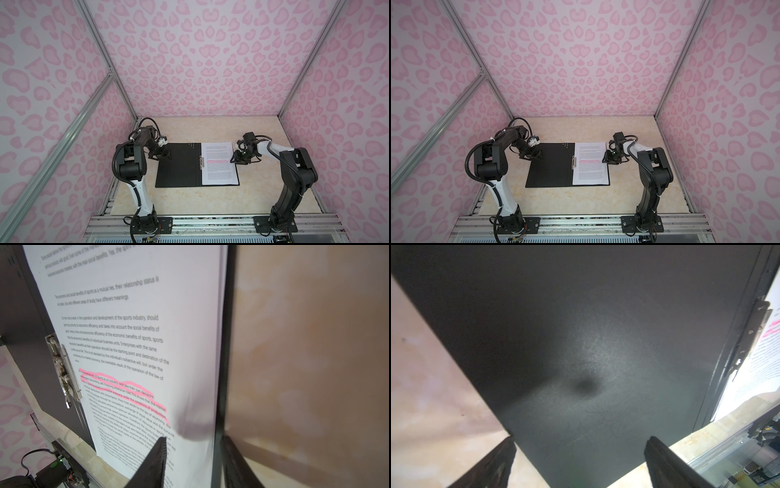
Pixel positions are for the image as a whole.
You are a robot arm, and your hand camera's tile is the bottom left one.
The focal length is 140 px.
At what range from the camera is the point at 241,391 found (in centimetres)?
7.7

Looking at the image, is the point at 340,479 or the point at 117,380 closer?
the point at 340,479

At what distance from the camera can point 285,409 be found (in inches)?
2.71

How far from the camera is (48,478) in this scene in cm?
36.6

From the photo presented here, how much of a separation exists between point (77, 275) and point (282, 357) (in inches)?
5.95

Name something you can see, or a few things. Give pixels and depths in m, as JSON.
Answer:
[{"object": "folder clip", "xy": [63, 367], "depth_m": 0.181}, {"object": "files", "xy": [137, 307], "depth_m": 0.087}]

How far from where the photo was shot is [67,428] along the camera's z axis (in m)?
0.317

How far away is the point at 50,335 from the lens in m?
0.172

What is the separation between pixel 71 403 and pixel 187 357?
24.5 centimetres

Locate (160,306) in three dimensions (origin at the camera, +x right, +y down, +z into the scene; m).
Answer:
(-0.019, -0.033, 0.079)

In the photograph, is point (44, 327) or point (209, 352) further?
point (44, 327)

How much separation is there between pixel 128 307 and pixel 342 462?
0.140 meters

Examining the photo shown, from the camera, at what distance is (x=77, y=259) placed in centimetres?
10.0

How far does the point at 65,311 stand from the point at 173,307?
127 millimetres

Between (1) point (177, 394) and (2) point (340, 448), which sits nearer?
(2) point (340, 448)

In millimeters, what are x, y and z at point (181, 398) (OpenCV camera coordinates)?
(-8, 21, 98)

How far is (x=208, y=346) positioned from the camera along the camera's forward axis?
0.251 ft

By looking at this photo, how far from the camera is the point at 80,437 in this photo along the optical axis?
0.264m
